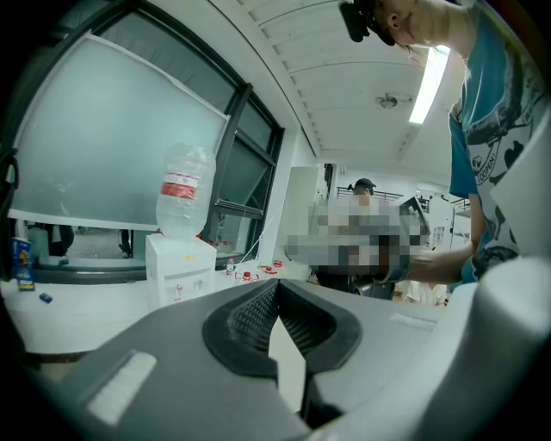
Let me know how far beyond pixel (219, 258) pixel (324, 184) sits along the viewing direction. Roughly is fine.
0.5 meters.

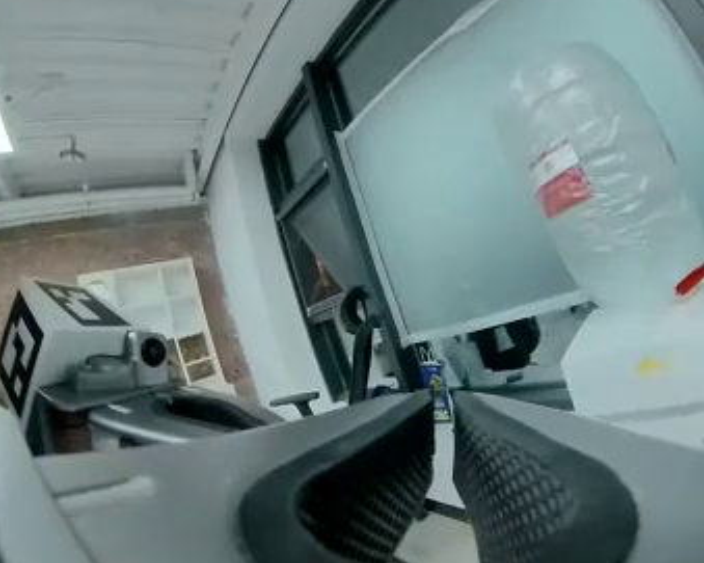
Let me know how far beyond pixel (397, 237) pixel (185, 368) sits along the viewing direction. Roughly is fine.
1.2 meters.

